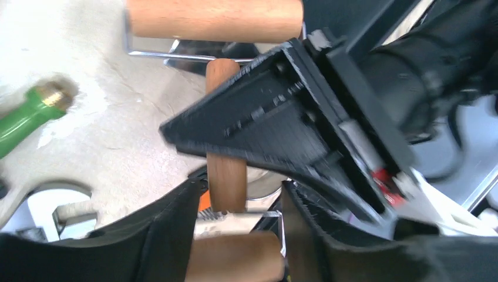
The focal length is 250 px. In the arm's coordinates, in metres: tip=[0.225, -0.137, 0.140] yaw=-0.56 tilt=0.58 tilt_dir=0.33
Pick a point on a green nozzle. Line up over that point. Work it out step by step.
Green nozzle: at (49, 101)
Spot straight below the gripper: (239, 184)
Error right in the image ≈ -0.111 m
Error up in the image ≈ 0.036 m
Image right, in the arm's axes = (cos(yaw), sin(yaw)) = (cos(-0.56), sin(-0.56)) = (0.847, -0.531)
Image up, in the arm's axes = (-sin(yaw), cos(yaw)) = (0.531, 0.847)
Move = error right × image right + error up × image up = -0.111 × (0.847, -0.531) + 0.036 × (0.531, 0.847) = (-0.075, 0.089) m
New position = tip + move = (0.225, -0.137) + (-0.075, 0.089) = (0.150, -0.048) m
Length of the move = √((-0.075)² + 0.089²) = 0.116 m
Lined up to begin with (within 0.02 m)? 0.116 ≥ 0.02, so no
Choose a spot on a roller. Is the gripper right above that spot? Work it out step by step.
Roller: at (227, 168)
Spot straight below the gripper: (239, 184)
Error right in the image ≈ -0.009 m
Error up in the image ≈ 0.017 m
Image right, in the arm's axes = (cos(yaw), sin(yaw)) = (cos(-0.56), sin(-0.56)) = (0.847, -0.531)
Image up, in the arm's axes = (-sin(yaw), cos(yaw)) = (0.531, 0.847)
Move = error right × image right + error up × image up = -0.009 × (0.847, -0.531) + 0.017 × (0.531, 0.847) = (0.001, 0.019) m
New position = tip + move = (0.225, -0.137) + (0.001, 0.019) = (0.226, -0.118) m
Length of the move = √(0.001² + 0.019²) = 0.019 m
Lined up (within 0.02 m)? 0.019 < 0.02, so yes
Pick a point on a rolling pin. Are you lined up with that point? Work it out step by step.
Rolling pin: at (229, 20)
Spot straight below the gripper: (239, 184)
Error right in the image ≈ 0.003 m
Error up in the image ≈ 0.088 m
Image right, in the arm's axes = (cos(yaw), sin(yaw)) = (cos(-0.56), sin(-0.56)) = (0.847, -0.531)
Image up, in the arm's axes = (-sin(yaw), cos(yaw)) = (0.531, 0.847)
Move = error right × image right + error up × image up = 0.003 × (0.847, -0.531) + 0.088 × (0.531, 0.847) = (0.049, 0.073) m
New position = tip + move = (0.225, -0.137) + (0.049, 0.073) = (0.274, -0.064) m
Length of the move = √(0.049² + 0.073²) = 0.088 m
Lined up (within 0.02 m)? 0.088 ≥ 0.02, so no
